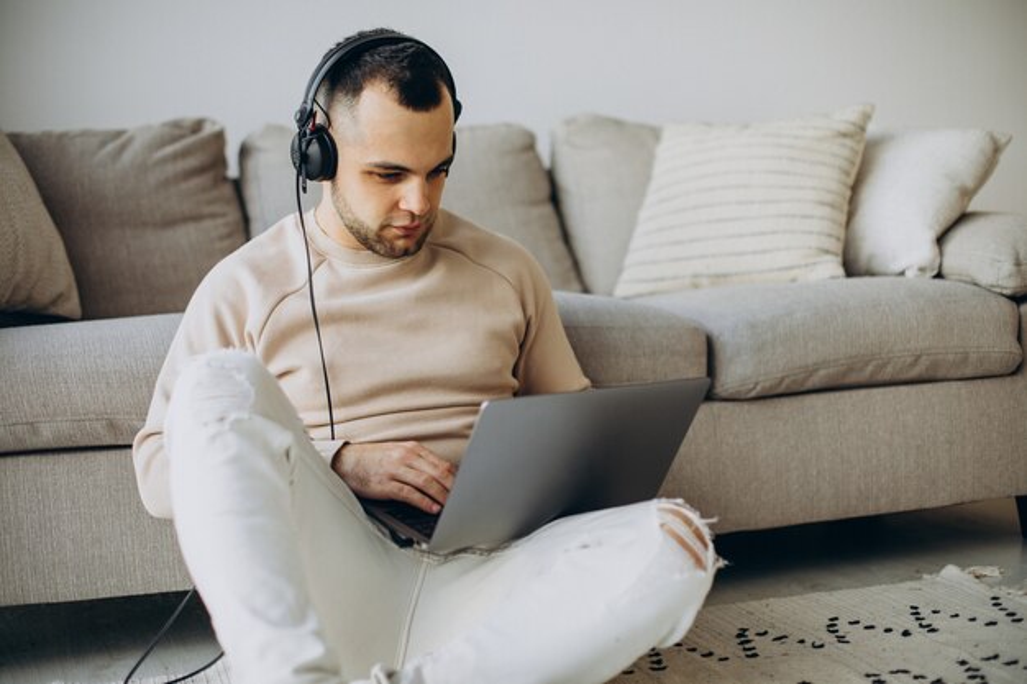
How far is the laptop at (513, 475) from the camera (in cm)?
118.9
